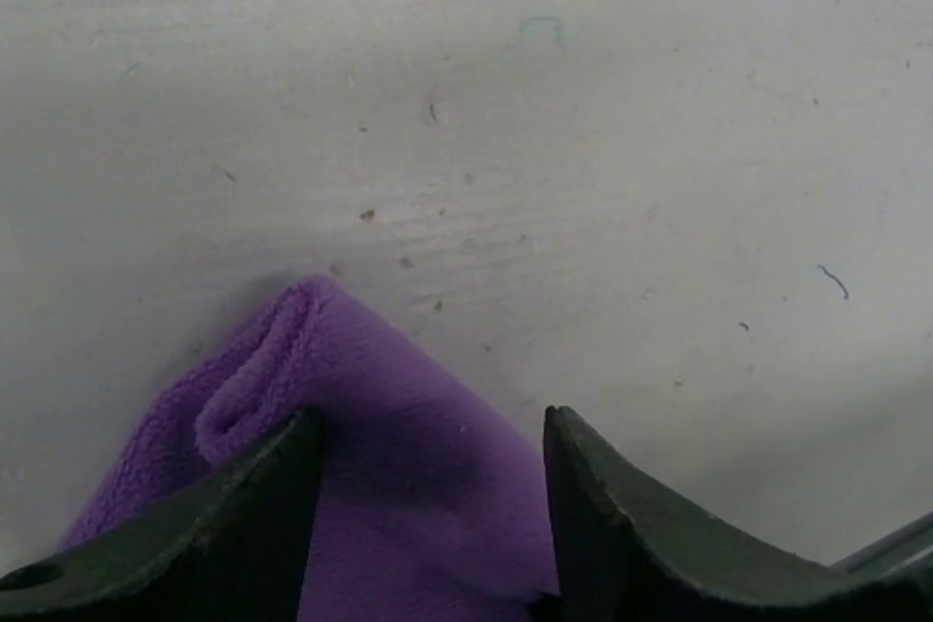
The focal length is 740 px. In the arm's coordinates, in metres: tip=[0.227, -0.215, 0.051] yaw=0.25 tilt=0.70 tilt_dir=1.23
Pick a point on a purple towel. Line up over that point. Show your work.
Purple towel: at (431, 557)
Spot straight below the gripper: (398, 380)
Gap right in the image ≈ 0.011 m
Gap up in the image ≈ -0.054 m
Image right, in the arm's axes = (cos(yaw), sin(yaw)) = (cos(0.25), sin(0.25)) = (0.969, 0.247)
Image up, in the arm's axes = (-sin(yaw), cos(yaw)) = (-0.247, 0.969)
Move = gap right × image right + gap up × image up = 0.011 × (0.969, 0.247) + (-0.054) × (-0.247, 0.969) = (0.024, -0.050) m
Goal = tip + move = (0.227, -0.215) + (0.024, -0.050) = (0.251, -0.265) m
Length of the move = √(0.024² + (-0.050)²) = 0.055 m
Lined up to begin with (within 0.02 m)? 0.055 ≥ 0.02, so no
